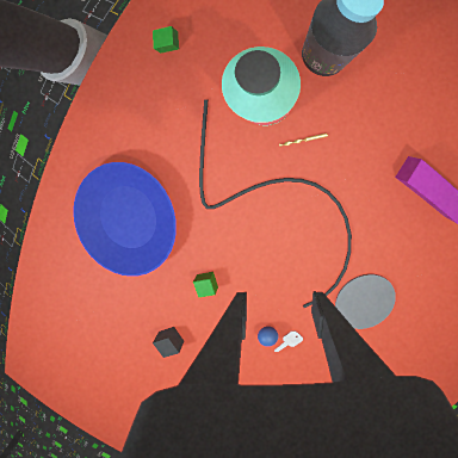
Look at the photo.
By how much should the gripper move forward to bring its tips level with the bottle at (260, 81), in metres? Around 0.068 m to go.
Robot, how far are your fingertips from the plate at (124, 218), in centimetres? About 30.4 cm.
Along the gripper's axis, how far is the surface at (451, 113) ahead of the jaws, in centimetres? Looks like 21.9 cm.
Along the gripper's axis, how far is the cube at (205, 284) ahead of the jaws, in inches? About 8.3 in, forward only.
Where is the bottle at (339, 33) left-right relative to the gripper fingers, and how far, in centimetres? It's 4.9 cm right.
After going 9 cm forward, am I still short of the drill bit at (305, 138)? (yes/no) Yes.
